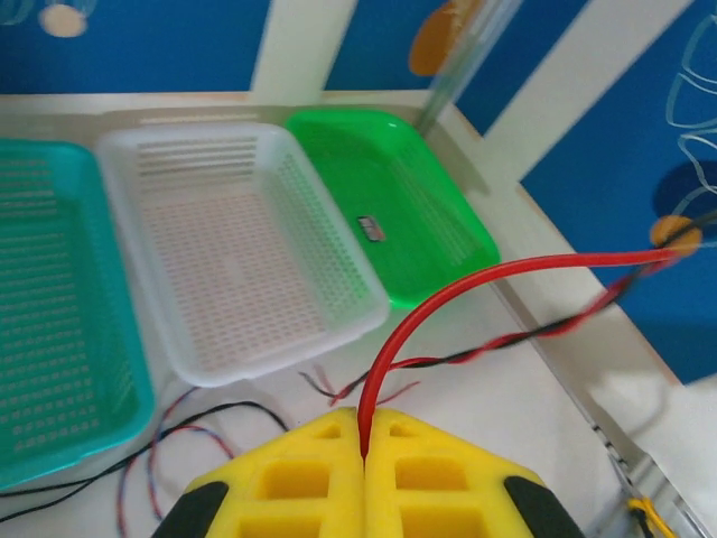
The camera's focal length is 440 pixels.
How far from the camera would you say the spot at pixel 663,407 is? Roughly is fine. Approx. 694 millimetres
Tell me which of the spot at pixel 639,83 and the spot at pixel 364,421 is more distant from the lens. The spot at pixel 639,83
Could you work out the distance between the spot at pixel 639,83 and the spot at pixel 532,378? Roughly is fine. Approx. 467 millimetres
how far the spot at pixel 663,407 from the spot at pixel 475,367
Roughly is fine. Approx. 311 millimetres
